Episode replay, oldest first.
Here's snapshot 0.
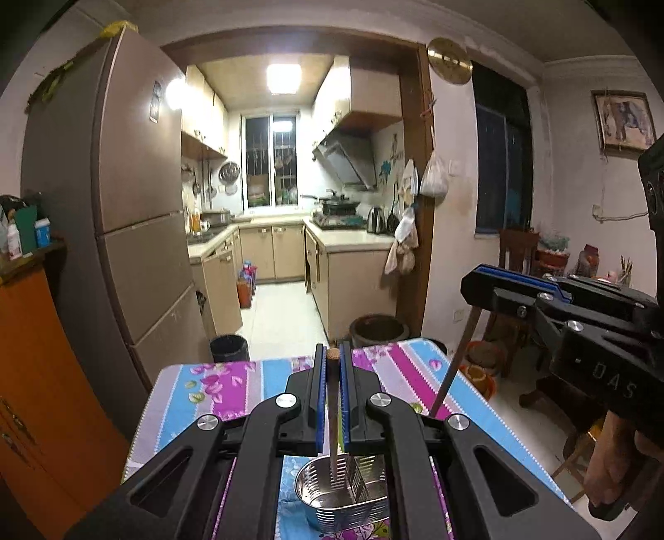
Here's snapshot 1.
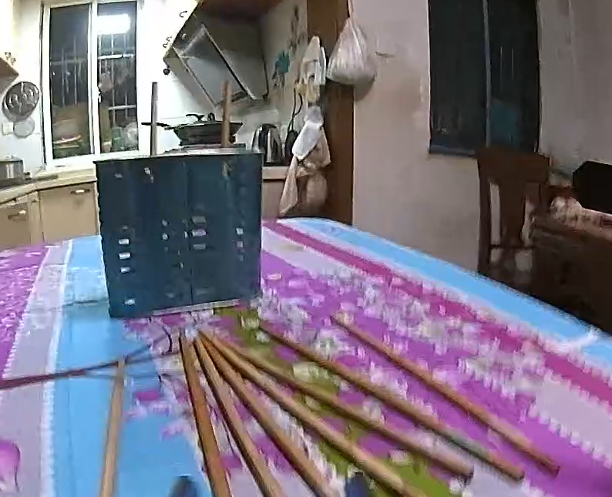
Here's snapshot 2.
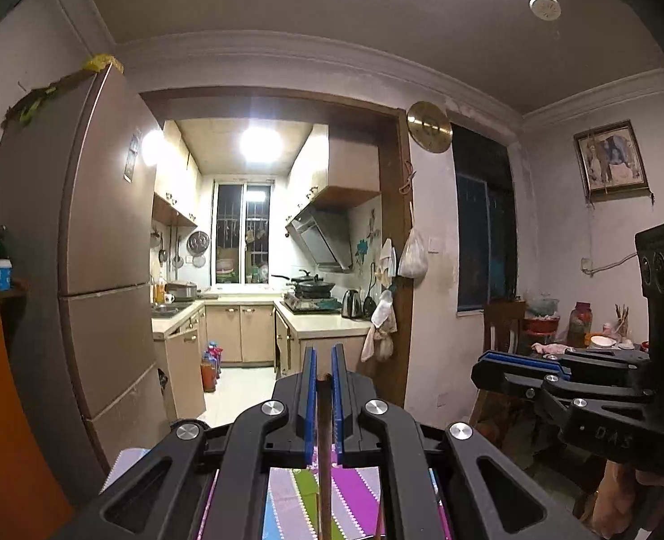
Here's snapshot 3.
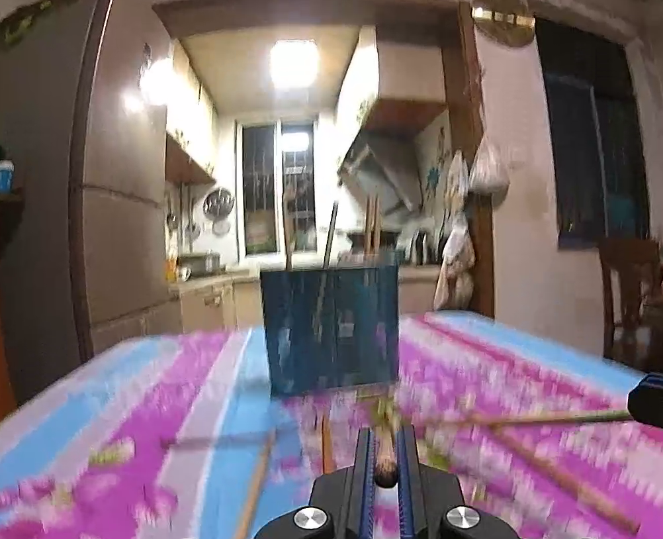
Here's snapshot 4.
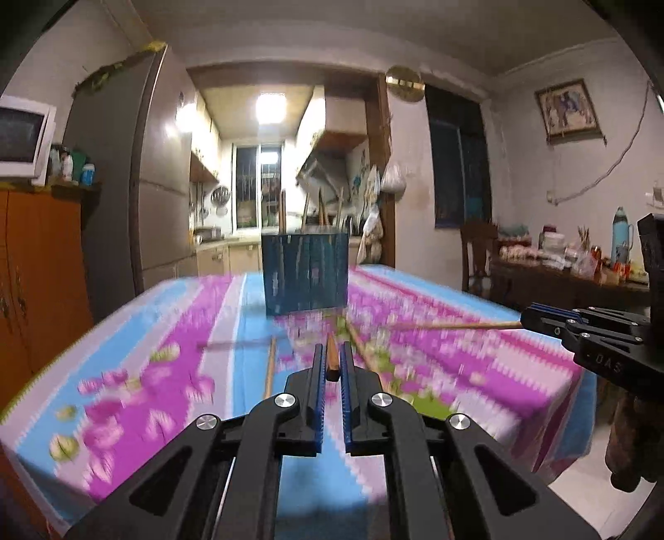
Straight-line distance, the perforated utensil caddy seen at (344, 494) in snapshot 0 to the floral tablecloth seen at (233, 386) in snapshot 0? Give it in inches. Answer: ~14.0 inches
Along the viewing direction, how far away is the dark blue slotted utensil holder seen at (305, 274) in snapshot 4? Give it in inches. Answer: ~16.0 inches
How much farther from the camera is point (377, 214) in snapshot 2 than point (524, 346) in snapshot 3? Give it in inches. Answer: 50.3 inches
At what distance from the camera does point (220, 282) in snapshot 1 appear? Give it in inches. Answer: ~16.6 inches
